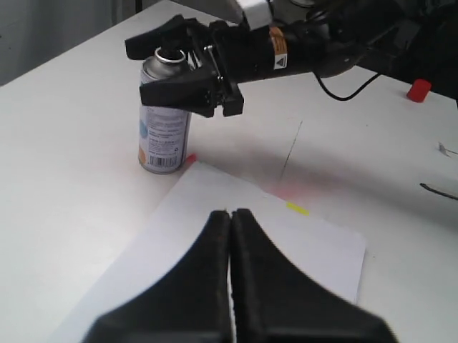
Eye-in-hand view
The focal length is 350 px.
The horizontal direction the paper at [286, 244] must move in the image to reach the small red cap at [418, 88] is right.
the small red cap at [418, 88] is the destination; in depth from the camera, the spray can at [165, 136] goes farther
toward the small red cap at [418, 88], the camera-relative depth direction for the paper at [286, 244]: farther
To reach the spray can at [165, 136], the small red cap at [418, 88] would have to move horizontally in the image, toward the left.
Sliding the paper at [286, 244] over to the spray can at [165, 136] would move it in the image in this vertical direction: up.
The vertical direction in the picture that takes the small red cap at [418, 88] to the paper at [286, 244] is down.
